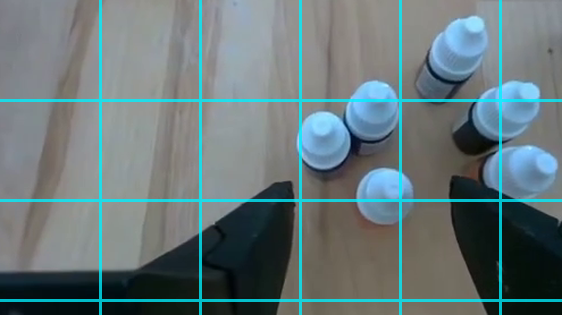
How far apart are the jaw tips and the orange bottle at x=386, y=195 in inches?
0.3 in
